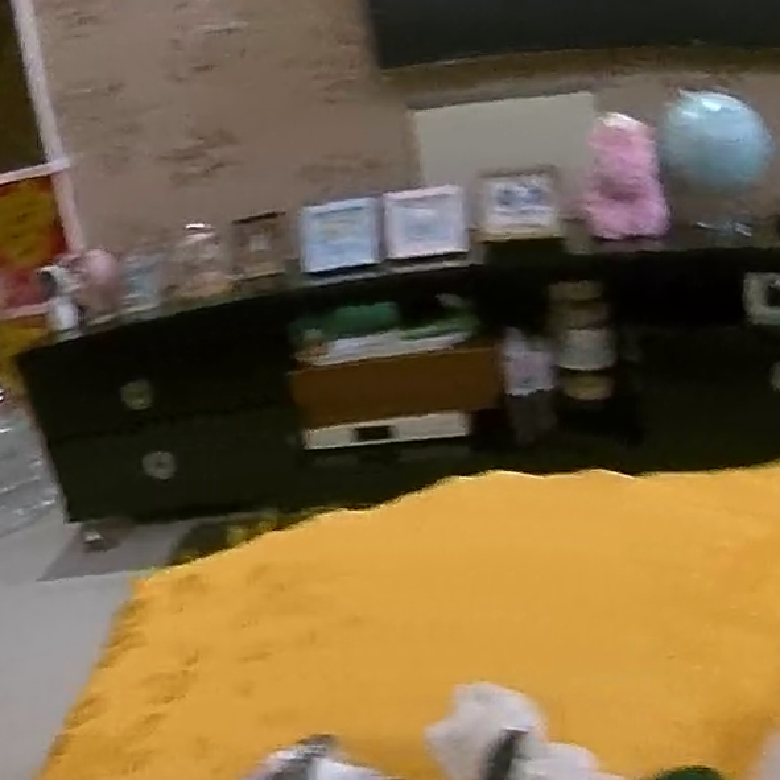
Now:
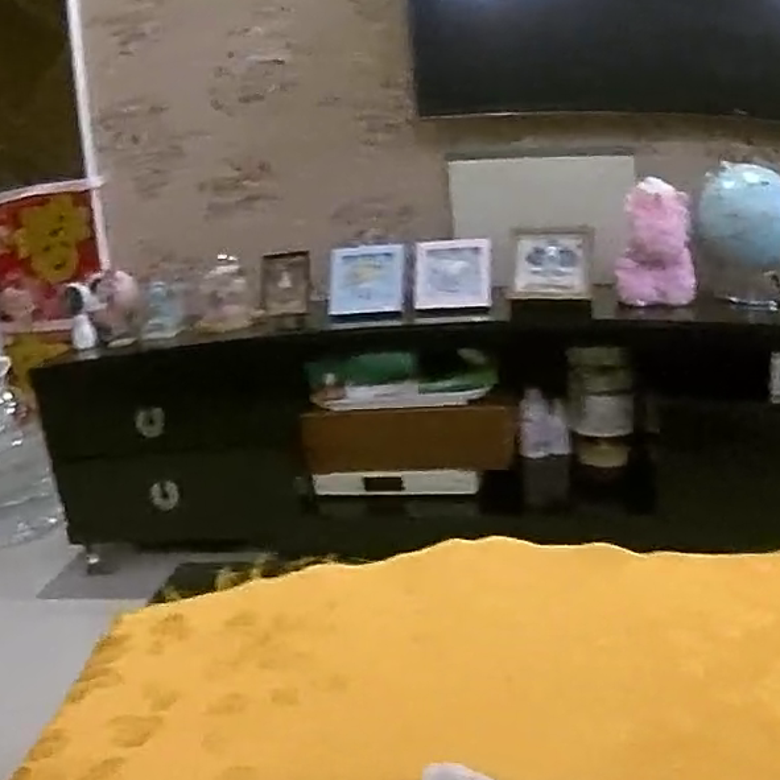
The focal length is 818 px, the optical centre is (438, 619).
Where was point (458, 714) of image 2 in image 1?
[479, 640]
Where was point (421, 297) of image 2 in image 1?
[395, 247]
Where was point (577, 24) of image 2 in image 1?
out of view
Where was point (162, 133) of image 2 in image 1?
[121, 111]
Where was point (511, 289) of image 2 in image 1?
[484, 232]
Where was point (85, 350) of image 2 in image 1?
[65, 331]
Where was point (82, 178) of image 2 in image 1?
[45, 163]
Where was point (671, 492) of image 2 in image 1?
[657, 418]
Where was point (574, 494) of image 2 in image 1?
[563, 427]
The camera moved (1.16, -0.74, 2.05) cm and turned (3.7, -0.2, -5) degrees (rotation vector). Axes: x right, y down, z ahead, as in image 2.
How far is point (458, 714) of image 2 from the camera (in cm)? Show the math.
Same point in image 1: (479, 640)
Lens distortion: small
Corrected for the turn = (479, 640) rotated by (-3.7, 0.2, 5) degrees = (478, 697)
Disparity in x = 478 − 458 = 20 px
Pixels from centre = 478 − 438 = 40 px
Depth = (focal length × move right − pixels from centre × move ahead) ÷ disparity = (818 × 1.16 − 40 × 2.05) ÷ 20 = (948.88 − 82) ÷ 20 = 866.88 ÷ 20 = 43.3 cm
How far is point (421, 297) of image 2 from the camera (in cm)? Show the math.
Same point in image 1: (395, 247)
Lens distortion: too large to triangulate
Estimated depth ≈ 124.2 cm
